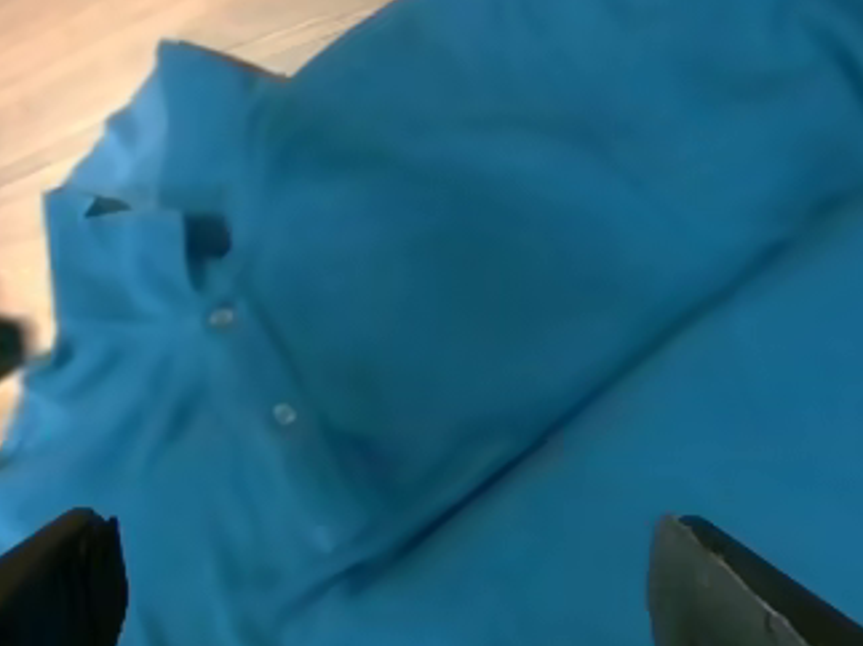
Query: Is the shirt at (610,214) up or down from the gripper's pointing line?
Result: down
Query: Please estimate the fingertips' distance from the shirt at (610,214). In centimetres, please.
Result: 27.5 cm
